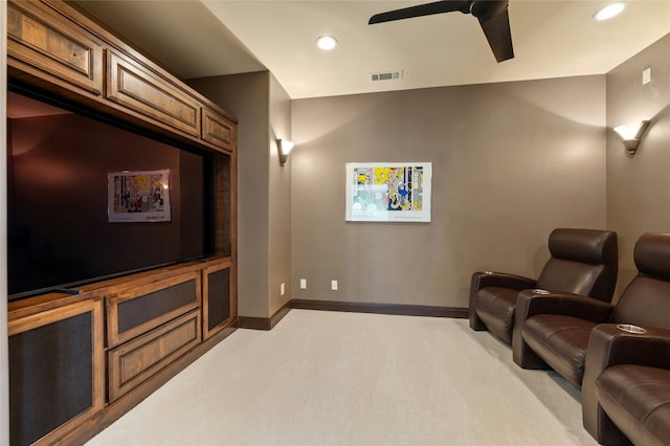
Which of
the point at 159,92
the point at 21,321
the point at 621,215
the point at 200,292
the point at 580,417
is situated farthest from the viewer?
the point at 621,215

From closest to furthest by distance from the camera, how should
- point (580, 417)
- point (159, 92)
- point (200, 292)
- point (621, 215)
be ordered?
point (580, 417), point (159, 92), point (200, 292), point (621, 215)

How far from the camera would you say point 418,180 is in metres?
3.50

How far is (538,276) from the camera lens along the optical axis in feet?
10.8

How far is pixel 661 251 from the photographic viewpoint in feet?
6.40

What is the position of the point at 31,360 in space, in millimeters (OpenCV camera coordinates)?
(-1390, 631, 1314)

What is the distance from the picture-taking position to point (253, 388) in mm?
2002

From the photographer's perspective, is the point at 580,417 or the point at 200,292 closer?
the point at 580,417

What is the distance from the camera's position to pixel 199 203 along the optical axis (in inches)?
110

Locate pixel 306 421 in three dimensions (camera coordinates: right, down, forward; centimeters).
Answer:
(-17, 117, 169)

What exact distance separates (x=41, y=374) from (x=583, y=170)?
4755 mm

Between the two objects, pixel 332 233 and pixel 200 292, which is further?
pixel 332 233

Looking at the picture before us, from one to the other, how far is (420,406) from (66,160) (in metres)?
2.60

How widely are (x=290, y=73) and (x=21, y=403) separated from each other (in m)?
3.18

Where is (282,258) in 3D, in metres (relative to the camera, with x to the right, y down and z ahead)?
(-0.64, 0.43, 3.49)

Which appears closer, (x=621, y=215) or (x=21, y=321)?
(x=21, y=321)

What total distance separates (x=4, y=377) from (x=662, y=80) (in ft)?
15.8

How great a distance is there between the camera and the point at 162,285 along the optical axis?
2104 mm

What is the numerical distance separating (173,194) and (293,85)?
1900 mm

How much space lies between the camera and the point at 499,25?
70.9 inches

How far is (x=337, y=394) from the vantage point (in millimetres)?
1951

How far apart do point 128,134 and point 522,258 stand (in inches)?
158

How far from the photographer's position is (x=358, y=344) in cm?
271
